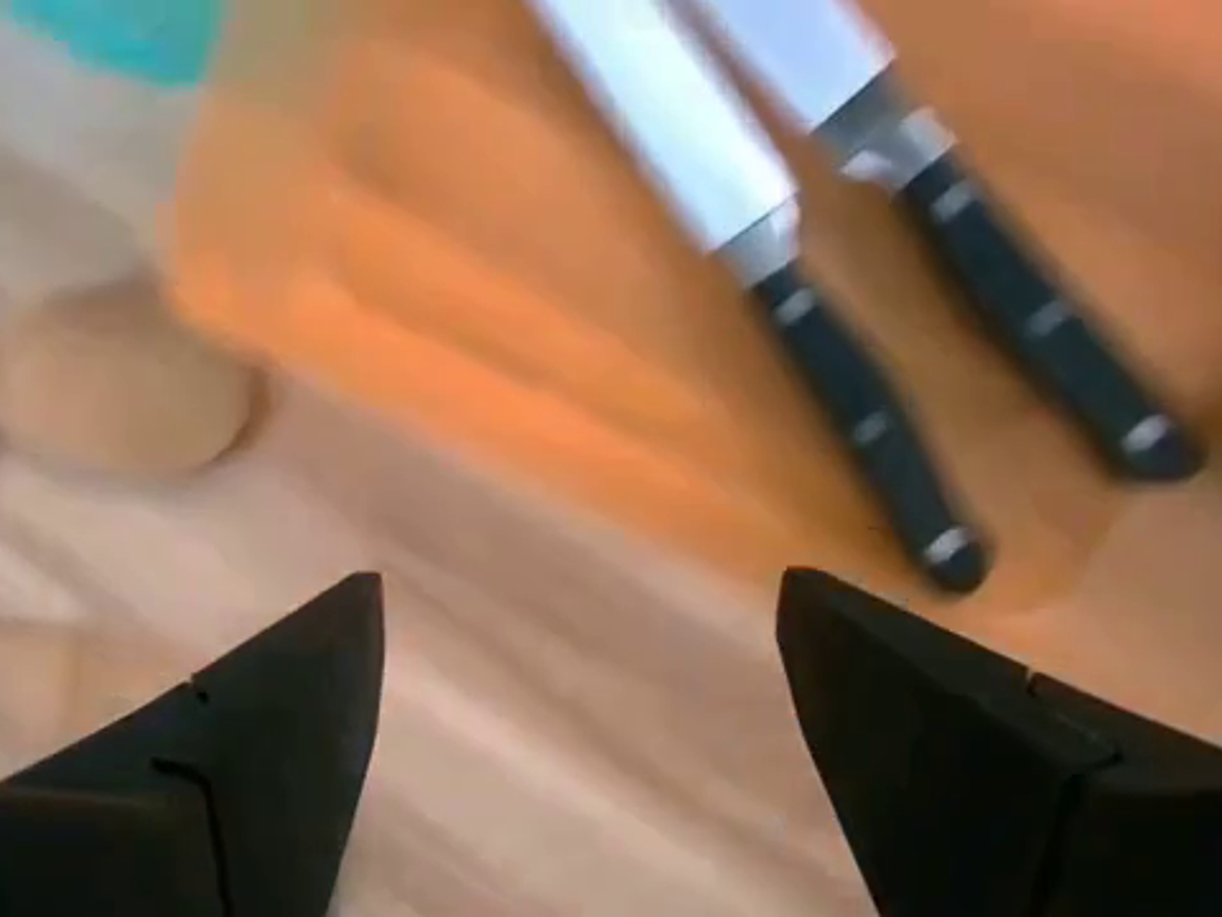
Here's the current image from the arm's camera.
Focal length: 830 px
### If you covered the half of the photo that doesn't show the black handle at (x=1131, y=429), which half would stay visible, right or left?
Right

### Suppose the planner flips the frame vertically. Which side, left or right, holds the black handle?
Right

